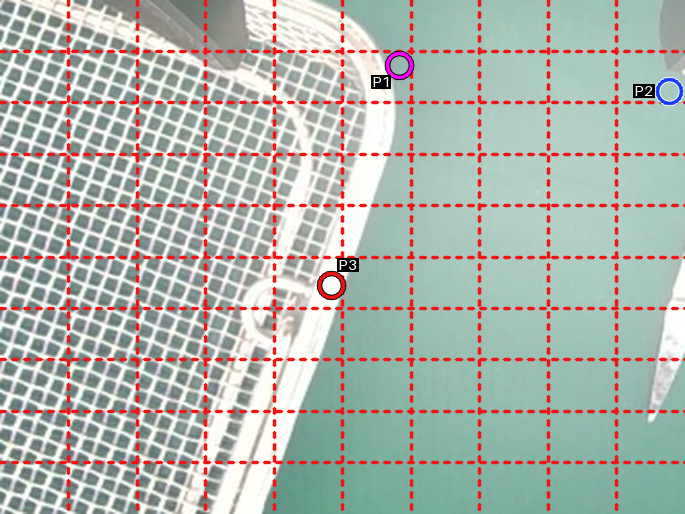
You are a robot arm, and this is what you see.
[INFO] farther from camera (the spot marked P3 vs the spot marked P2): The spot marked P2.
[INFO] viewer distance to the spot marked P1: 25.4cm.
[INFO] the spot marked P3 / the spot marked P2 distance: 13.5cm.
